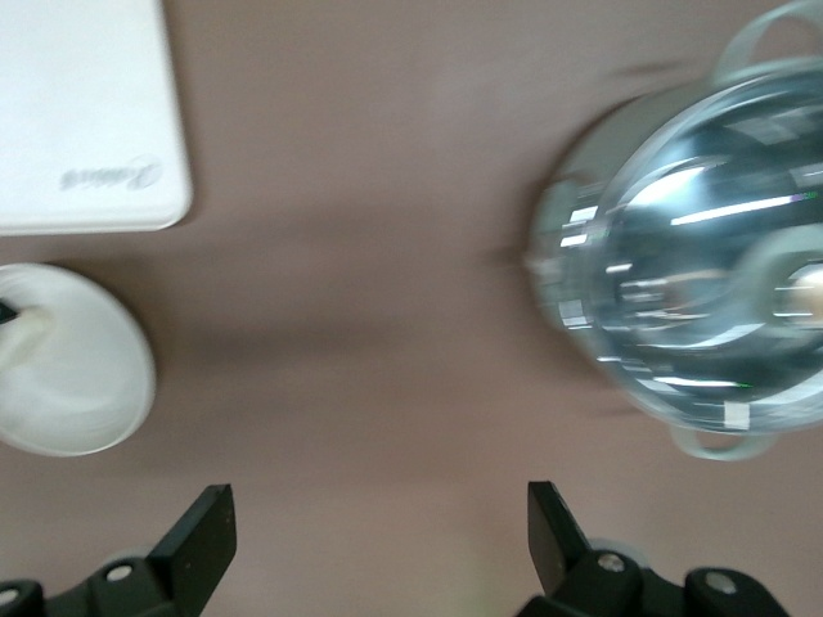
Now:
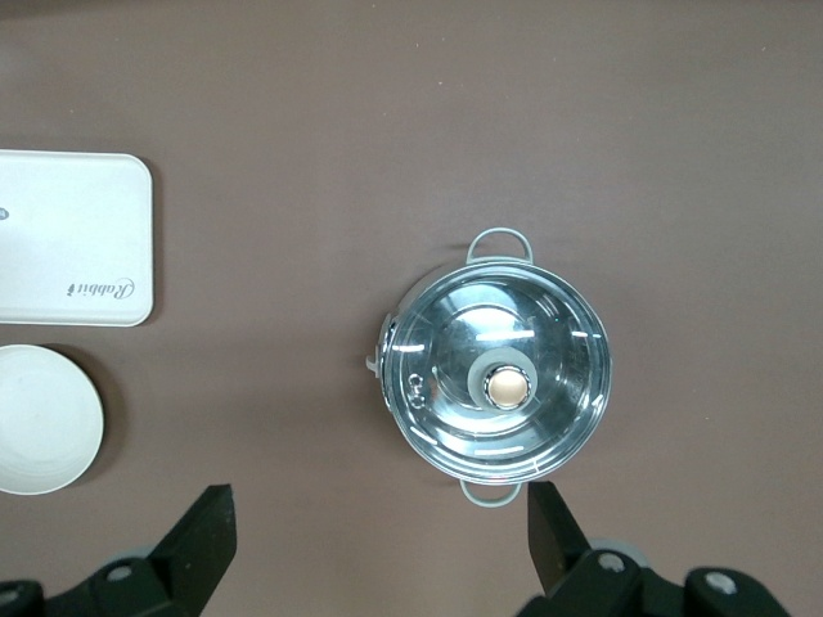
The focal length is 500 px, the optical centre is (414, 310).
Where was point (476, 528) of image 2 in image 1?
[652, 466]
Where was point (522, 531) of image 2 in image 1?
[714, 466]
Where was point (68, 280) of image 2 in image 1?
[61, 166]
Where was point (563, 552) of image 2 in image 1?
on the gripper
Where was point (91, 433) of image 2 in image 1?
[139, 376]
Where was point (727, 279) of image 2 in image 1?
out of view
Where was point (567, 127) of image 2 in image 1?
out of view
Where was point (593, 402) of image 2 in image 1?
out of view
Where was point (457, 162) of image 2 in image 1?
out of view
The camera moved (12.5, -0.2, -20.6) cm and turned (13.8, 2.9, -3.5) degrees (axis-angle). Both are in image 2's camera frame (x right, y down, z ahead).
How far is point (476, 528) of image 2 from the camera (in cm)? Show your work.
Match in image 1: (652, 466)
Lens distortion: small
Without the rotation = (652, 466) rotated by (-13.8, -2.9, 3.5) degrees = (633, 622)
Parallax in x = 633 - 476 = 157 px
Pixels from centre = 633 - 414 = 219 px
Depth = (focal length * move right - pixels from centre * move ahead) / parallax = (500 * 12.5 - 219 * (-20.6)) / 157 = (6250 - (-4511.4)) / 157 = 10761.4 / 157 = 68.5 cm
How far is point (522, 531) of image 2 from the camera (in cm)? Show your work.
Match in image 1: (714, 466)
Lens distortion: small
Without the rotation = (714, 466) rotated by (-13.8, -2.9, 3.5) degrees = (698, 624)
Parallax in x = 698 - 522 = 176 px
Pixels from centre = 698 - 414 = 284 px
Depth = (focal length * move right - pixels from centre * move ahead) / parallax = (500 * 12.5 - 284 * (-20.6)) / 176 = (6250 - (-5850.4)) / 176 = 12100.4 / 176 = 68.8 cm
